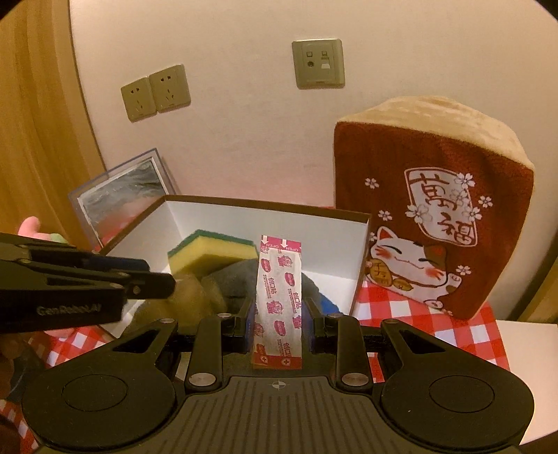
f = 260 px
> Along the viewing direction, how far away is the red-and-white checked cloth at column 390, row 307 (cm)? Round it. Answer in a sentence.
The z-distance from the camera to the red-and-white checked cloth at column 390, row 307 is 32 centimetres.
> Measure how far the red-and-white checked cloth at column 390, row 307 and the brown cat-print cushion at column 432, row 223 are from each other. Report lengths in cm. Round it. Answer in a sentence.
Going straight from the red-and-white checked cloth at column 390, row 307 to the brown cat-print cushion at column 432, row 223 covers 13 centimetres.
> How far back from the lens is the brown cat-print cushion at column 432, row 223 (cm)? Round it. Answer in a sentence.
The brown cat-print cushion at column 432, row 223 is at a depth of 24 centimetres.
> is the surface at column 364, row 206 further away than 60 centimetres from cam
No
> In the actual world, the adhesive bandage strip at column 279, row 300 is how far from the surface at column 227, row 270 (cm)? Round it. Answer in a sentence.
From the adhesive bandage strip at column 279, row 300 to the surface at column 227, row 270 it is 20 centimetres.
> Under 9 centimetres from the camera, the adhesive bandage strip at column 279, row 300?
No
